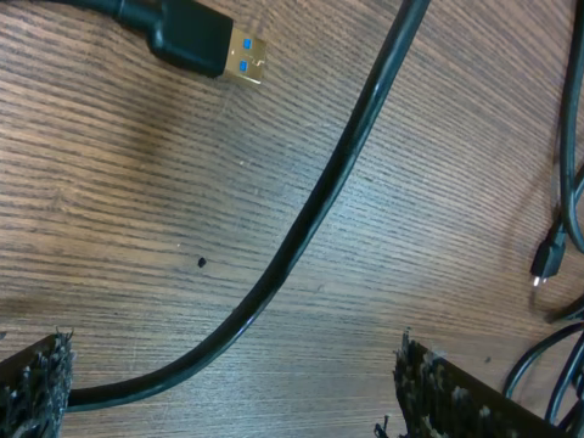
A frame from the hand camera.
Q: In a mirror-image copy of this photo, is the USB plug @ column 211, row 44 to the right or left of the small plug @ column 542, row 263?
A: Right.
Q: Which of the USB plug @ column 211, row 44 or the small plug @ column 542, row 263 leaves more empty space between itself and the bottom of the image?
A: The USB plug.
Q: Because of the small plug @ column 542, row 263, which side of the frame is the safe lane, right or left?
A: Left.
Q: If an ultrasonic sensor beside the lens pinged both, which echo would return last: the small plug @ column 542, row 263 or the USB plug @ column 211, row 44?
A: The small plug.
